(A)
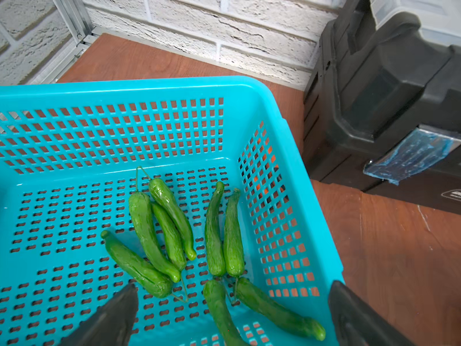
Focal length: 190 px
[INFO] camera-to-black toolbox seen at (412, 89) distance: 0.151 m.
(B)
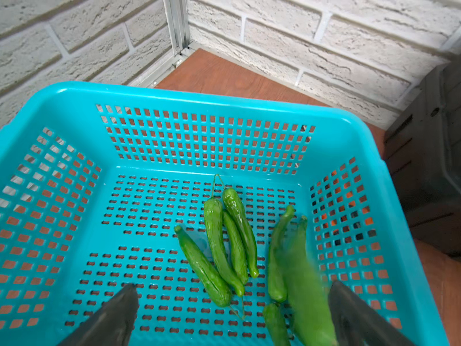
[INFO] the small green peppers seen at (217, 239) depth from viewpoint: 0.221 m.
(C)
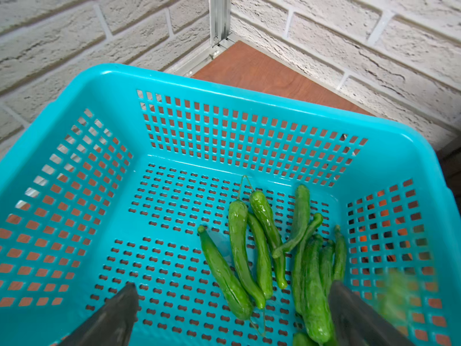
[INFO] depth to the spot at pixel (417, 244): 0.161 m.
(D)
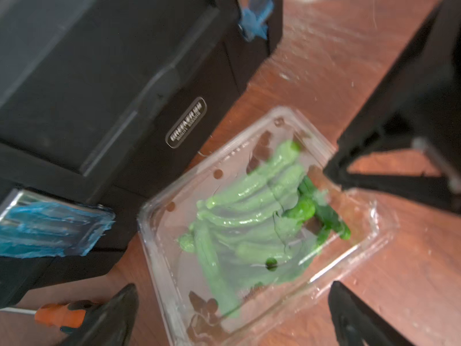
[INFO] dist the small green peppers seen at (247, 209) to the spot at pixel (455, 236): 0.179 m.
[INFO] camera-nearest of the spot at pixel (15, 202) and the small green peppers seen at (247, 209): The spot at pixel (15, 202).
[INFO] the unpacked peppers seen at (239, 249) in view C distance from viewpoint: 0.212 m.
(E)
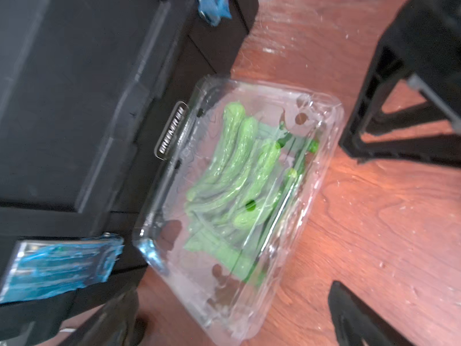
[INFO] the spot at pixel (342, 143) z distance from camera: 0.134 m.
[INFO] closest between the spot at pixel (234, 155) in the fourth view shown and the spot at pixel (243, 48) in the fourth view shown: The spot at pixel (243, 48) in the fourth view shown.
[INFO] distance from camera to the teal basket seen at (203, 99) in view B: 0.212 m.
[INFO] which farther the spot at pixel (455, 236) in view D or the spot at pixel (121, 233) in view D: The spot at pixel (121, 233) in view D.
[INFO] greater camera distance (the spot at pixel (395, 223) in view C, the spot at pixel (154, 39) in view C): The spot at pixel (154, 39) in view C.
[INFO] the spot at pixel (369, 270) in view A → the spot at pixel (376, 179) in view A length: 0.111 m.
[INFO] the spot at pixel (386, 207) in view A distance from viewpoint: 0.283 m.
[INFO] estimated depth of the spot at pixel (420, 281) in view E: 0.136 m.
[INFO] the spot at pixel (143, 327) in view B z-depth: 0.199 m.
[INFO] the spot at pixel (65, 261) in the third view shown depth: 0.188 m.
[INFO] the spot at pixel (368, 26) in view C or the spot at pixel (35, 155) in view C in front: The spot at pixel (35, 155) in view C.
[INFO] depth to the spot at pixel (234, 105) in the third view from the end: 0.202 m.
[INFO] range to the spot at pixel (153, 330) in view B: 0.195 m.
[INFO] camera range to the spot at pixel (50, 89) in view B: 0.205 m.
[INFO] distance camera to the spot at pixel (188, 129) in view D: 0.207 m.
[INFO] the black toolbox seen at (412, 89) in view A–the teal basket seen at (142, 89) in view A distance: 0.238 m.
